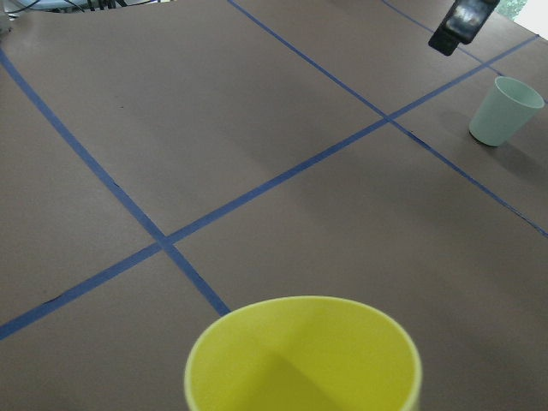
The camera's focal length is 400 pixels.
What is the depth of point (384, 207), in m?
0.468
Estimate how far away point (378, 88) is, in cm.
64.9
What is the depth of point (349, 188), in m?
0.474
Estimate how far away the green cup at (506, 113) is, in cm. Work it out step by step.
Physical span ≈ 10.6 cm
Endpoints: (488, 145), (524, 84)
Span in the image = √((524 - 488)² + (145 - 84)²) = 71 px
Distance = focal length · physical span / span in the image = 400 · 10.6 / 71 = 59.7 cm
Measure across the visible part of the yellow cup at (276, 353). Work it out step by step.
Physical span ≈ 7.7 cm
Endpoints: (190, 353), (417, 353)
Span in the image = 417 - 190 = 227 px
